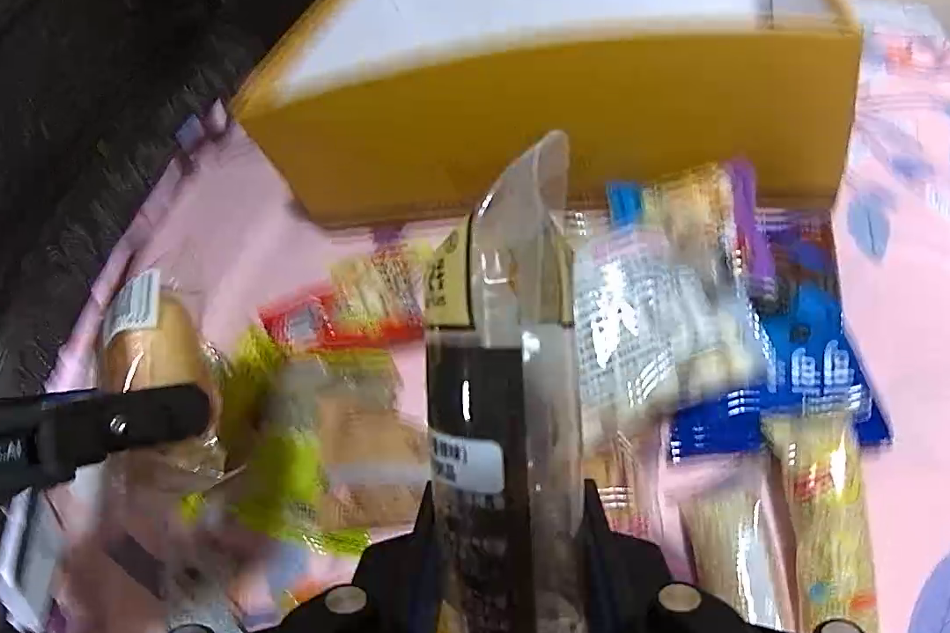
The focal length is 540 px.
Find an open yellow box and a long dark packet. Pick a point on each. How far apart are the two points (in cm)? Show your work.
Open yellow box: at (564, 84), depth ~ 21.5 cm
Long dark packet: at (494, 454), depth ~ 9.5 cm
Gap in the image plane ~ 14.0 cm
Depth gap = 21.5 - 9.5 = 12.0 cm
Total distance = sqrt(gap in the image plane**2 + depth gap**2) = sqrt(14.0**2 + 12.0**2) = 18.4 cm
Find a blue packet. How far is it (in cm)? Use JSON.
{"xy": [828, 393], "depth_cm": 19.4}
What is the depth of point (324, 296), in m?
0.31
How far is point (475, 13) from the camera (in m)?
0.40
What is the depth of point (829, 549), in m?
0.16
